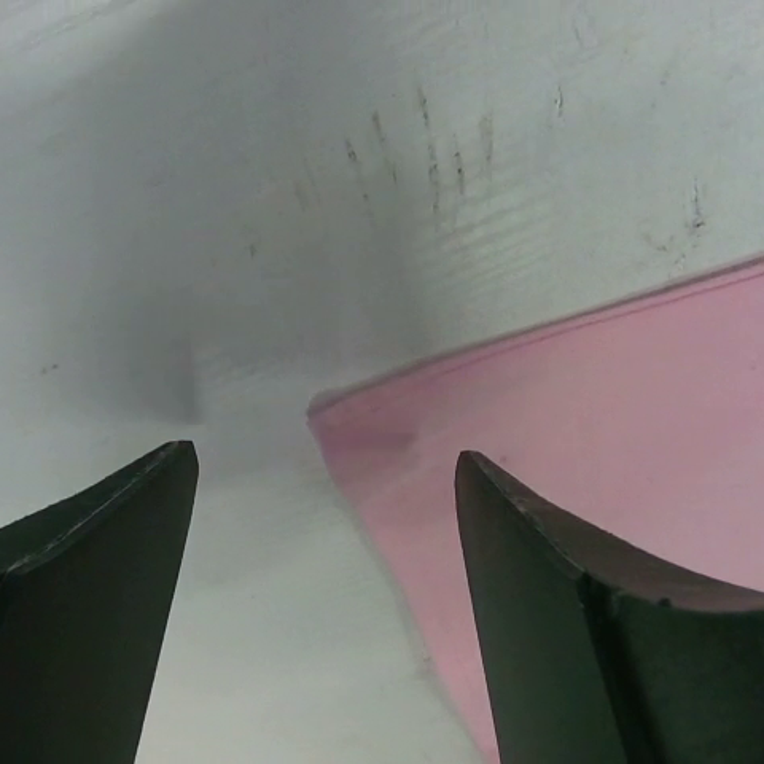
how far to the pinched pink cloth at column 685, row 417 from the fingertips Something like 4.1 inches.
